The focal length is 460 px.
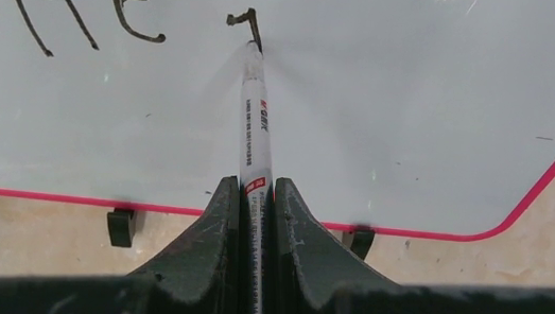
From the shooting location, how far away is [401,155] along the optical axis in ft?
0.799

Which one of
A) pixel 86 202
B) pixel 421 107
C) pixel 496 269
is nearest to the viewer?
pixel 421 107

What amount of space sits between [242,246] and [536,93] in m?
0.176

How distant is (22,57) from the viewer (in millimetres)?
207

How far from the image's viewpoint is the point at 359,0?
0.175 metres

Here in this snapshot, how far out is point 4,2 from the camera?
18.4 centimetres

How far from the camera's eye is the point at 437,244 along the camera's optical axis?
13.06 inches

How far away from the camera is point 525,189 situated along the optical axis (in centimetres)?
25.8

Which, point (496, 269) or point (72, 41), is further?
point (496, 269)

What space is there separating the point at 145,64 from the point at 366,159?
12.4 centimetres

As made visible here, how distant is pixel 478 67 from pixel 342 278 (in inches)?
6.12

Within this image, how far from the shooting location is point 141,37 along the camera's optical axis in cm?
19.5

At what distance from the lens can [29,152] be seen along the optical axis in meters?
0.258

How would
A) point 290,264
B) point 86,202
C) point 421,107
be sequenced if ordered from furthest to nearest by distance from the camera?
1. point 86,202
2. point 421,107
3. point 290,264

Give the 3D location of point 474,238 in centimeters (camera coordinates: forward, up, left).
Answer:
(30.0, -5.2, -12.7)

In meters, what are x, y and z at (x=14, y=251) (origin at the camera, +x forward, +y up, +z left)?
(0.310, -0.063, 0.177)

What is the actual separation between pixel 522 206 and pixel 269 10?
0.636 feet

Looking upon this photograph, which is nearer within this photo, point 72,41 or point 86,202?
point 72,41

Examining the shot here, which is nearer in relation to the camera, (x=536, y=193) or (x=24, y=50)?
(x=24, y=50)

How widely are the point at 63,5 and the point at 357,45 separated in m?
0.124

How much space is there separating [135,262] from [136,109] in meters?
0.132

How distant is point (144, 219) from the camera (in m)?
0.314

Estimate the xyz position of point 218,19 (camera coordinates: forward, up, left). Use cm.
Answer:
(18.6, 5.7, 2.5)
